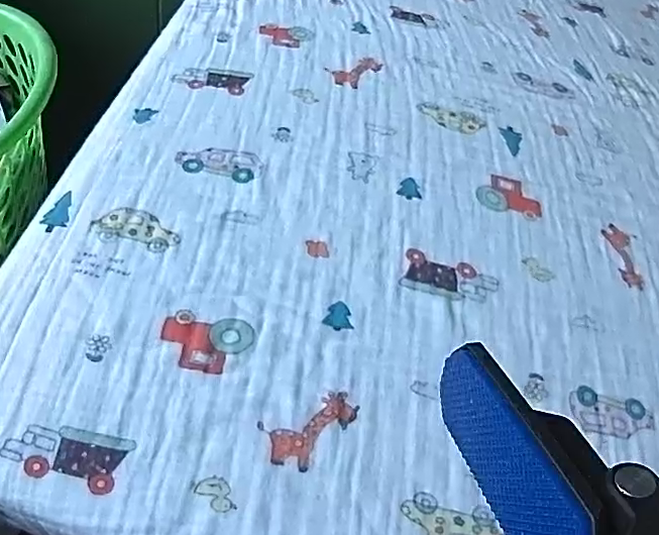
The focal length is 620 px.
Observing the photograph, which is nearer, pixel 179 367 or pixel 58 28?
pixel 179 367

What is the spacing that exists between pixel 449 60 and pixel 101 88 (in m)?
0.748

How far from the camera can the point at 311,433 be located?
0.283 m

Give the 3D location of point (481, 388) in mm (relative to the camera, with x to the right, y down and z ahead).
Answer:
(26, 21, 103)

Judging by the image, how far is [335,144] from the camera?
0.408 meters

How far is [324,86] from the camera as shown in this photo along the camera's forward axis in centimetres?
44.6

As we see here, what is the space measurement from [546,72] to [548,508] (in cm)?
49.6

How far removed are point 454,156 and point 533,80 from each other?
0.142m

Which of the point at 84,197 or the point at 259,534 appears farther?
the point at 84,197

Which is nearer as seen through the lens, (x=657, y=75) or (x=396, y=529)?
(x=396, y=529)

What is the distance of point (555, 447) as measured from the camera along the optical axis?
0.276ft

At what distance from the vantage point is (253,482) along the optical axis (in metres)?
0.264

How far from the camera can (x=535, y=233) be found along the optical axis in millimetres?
384

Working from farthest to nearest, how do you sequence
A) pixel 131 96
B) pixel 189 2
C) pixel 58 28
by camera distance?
1. pixel 58 28
2. pixel 189 2
3. pixel 131 96

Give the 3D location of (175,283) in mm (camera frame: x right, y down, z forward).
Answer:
(-81, 9, 321)

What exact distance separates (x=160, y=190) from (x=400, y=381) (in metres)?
0.178

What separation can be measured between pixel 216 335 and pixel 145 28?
0.806 m

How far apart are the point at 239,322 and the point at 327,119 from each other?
0.572ft

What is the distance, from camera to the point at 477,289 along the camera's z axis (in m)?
0.350

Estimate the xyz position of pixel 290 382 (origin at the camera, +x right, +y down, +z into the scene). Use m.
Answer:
(-0.018, 0.055, 0.297)

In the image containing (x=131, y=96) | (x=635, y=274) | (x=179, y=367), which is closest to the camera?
(x=179, y=367)

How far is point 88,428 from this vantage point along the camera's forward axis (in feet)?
0.864

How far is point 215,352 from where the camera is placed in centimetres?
30.0
